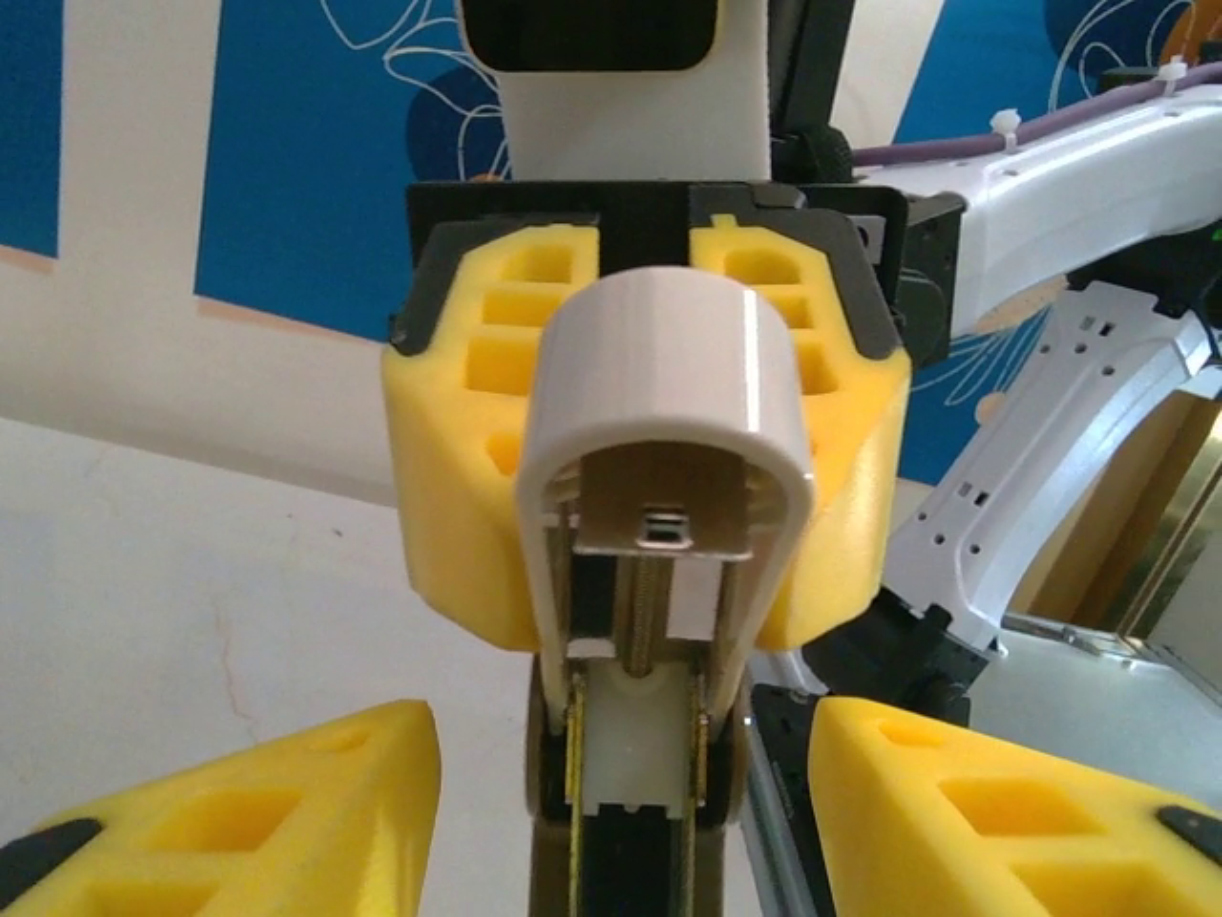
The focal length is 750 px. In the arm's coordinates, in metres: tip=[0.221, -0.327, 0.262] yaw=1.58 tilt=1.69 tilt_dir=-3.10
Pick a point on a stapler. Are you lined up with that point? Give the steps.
Stapler: at (661, 392)
Where the gripper would land if it went straight down: (624, 737)
Error right in the image ≈ -0.010 m (as if seen from straight overhead; perspective puts the point's pixel right of the landing spot)
Error up in the image ≈ -0.027 m (as if seen from straight overhead; perspective puts the point's pixel above the landing spot)
Image right, in the arm's axes = (cos(yaw), sin(yaw)) = (cos(1.58), sin(1.58)) = (-0.009, 1.000)
Image up, in the arm's axes = (-sin(yaw), cos(yaw)) = (-1.000, -0.009)
Move = error right · image right + error up · image up = -0.010 · (-0.009, 1.000) + (-0.027) · (-1.000, -0.009) = (0.027, -0.010) m
New position = tip + move = (0.221, -0.327) + (0.027, -0.010) = (0.248, -0.337) m
Length of the move = √(0.027² + (-0.010)²) = 0.029 m
Lined up (within 0.02 m)? 0.029 ≥ 0.02, so no
